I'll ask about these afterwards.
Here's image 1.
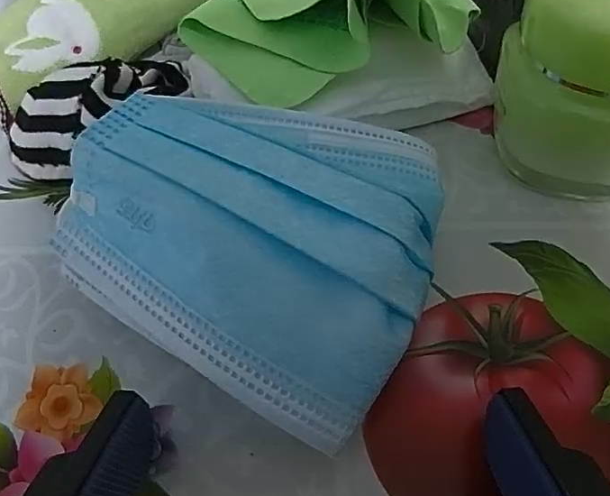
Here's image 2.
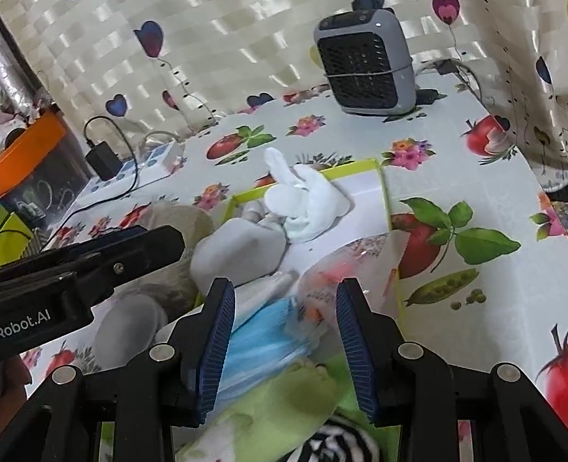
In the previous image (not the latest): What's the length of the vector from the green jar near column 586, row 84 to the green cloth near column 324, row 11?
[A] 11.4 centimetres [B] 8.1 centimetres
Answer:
B
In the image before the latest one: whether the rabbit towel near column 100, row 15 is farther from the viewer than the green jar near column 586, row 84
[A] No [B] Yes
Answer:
B
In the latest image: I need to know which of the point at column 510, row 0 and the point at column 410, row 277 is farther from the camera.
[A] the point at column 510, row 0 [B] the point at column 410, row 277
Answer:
A
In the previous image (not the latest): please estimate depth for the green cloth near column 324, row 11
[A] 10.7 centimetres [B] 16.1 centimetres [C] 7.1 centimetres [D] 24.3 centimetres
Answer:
B
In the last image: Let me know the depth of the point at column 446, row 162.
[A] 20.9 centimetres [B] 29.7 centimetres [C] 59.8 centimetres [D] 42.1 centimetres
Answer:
B
